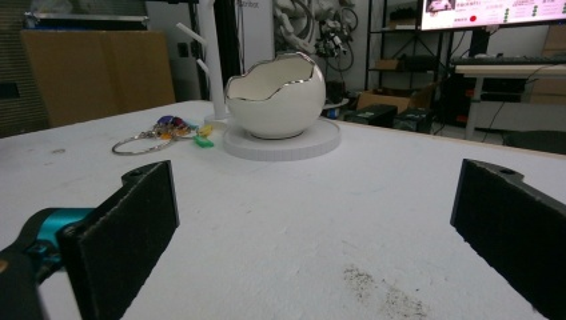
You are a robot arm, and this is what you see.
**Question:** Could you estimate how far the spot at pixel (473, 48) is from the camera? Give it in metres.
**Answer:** ~1.541 metres

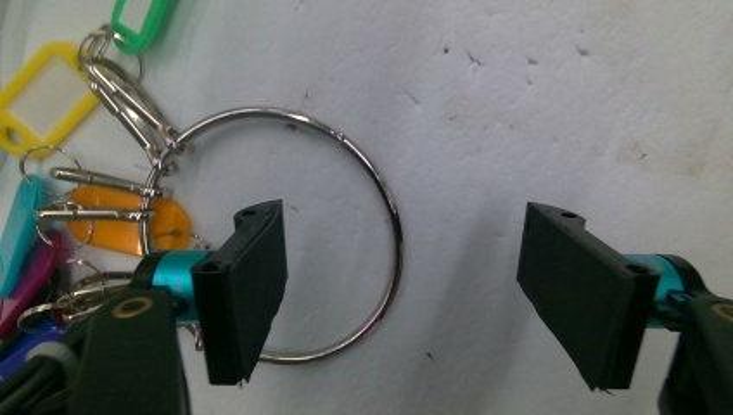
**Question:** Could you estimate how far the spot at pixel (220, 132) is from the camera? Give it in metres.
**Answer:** ~0.125 metres

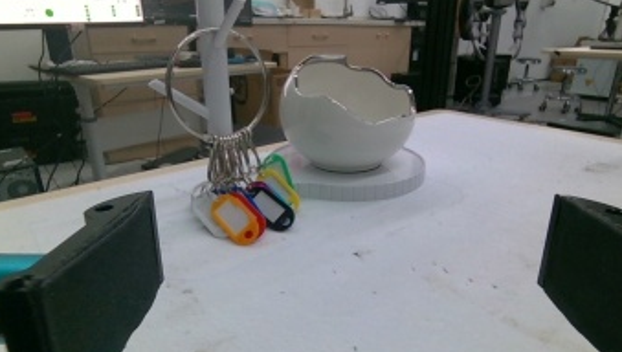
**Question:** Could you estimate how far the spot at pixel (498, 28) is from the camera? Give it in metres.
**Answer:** ~3.578 metres

